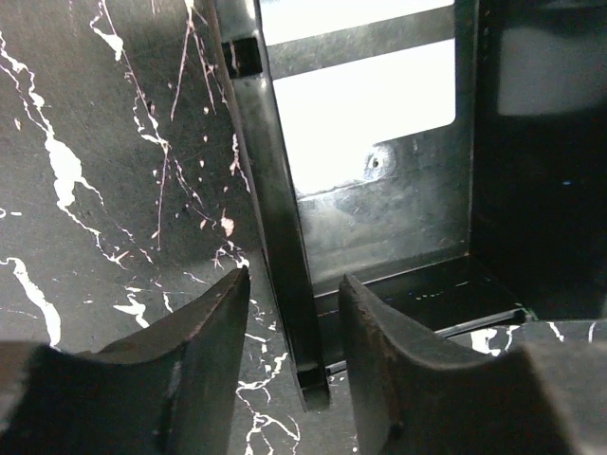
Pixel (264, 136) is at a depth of 0.079 metres.
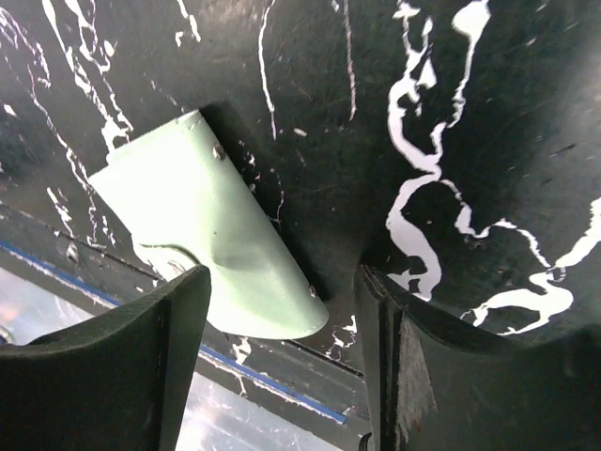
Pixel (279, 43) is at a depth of 0.106 metres.
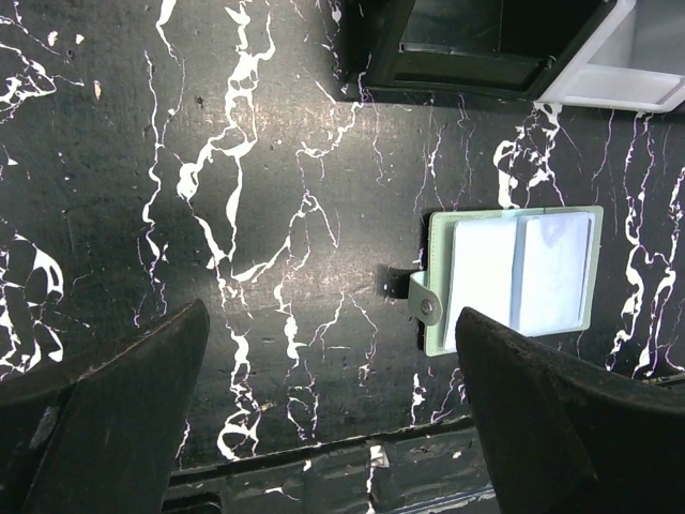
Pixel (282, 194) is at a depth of 0.256 metres.
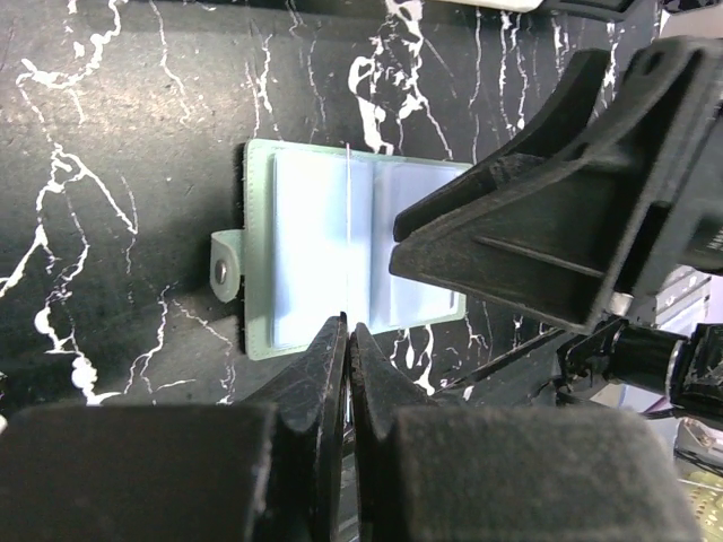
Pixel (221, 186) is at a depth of 0.200 metres.
